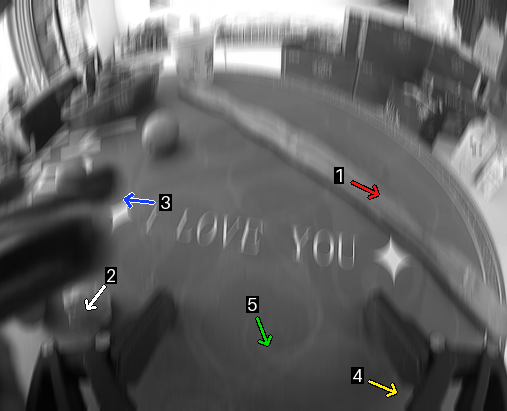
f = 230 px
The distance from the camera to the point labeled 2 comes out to 9 centimetres.
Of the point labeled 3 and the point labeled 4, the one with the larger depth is the point labeled 3.
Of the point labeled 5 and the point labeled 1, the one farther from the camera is the point labeled 1.
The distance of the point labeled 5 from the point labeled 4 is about 8 centimetres.
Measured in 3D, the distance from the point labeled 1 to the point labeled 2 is 19 centimetres.
